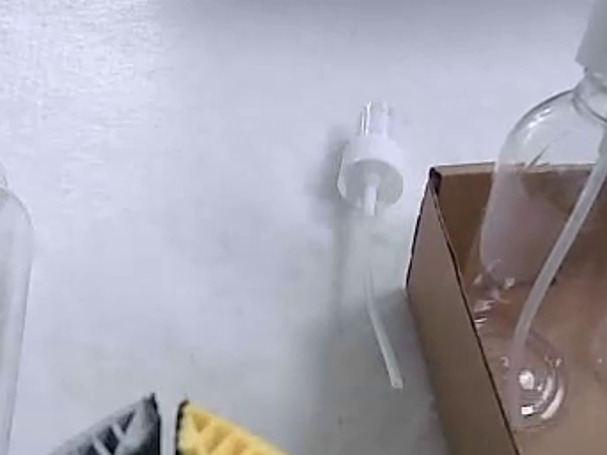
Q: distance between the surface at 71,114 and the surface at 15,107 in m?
Somewhere around 0.025 m.
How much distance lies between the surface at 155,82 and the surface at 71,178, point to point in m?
My estimate is 0.066 m.
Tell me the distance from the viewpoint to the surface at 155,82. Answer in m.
Looks like 0.342 m.
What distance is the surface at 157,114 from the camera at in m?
Depth: 0.327 m.
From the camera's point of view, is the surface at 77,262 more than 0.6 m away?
no
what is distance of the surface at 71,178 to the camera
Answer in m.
The depth is 0.298 m.
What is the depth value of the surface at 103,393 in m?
The depth is 0.233 m.
